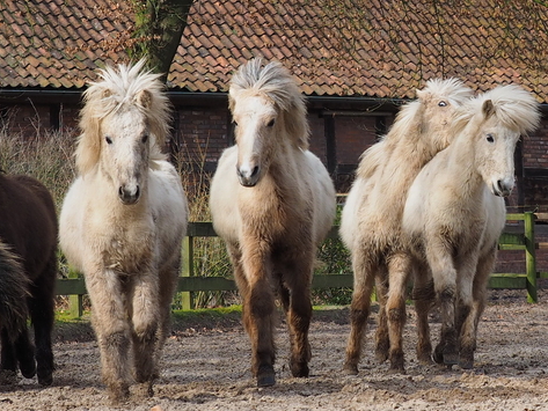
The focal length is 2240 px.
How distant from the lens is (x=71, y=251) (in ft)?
54.6

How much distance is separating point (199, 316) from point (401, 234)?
9.79 m

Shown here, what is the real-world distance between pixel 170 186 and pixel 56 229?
5.88 ft

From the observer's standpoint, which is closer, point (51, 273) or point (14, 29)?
point (51, 273)

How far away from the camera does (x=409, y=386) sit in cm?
1559

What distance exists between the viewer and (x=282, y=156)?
16.6m

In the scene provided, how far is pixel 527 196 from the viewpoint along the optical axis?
172 feet

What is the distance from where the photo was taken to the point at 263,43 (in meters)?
46.8

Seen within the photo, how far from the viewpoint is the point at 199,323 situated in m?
27.7

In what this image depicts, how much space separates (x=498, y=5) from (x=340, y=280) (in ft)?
14.5

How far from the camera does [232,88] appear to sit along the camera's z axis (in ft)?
55.0

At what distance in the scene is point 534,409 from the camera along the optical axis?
43.8 ft

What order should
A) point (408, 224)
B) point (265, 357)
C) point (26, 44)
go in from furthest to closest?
point (26, 44)
point (408, 224)
point (265, 357)

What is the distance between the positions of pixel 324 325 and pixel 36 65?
14033 millimetres

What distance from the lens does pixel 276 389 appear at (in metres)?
15.4

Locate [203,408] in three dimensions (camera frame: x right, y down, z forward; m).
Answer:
(-0.44, 1.25, 13.82)

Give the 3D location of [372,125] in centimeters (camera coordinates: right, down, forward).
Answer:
(216, -175, 4925)

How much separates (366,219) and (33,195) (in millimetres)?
2843

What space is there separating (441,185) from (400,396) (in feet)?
13.5

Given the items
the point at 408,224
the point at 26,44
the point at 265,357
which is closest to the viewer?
the point at 265,357

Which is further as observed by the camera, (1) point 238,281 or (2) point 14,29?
(2) point 14,29

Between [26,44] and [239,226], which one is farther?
[26,44]

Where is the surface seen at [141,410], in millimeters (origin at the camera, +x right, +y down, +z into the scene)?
(-800, 1241, 13577)
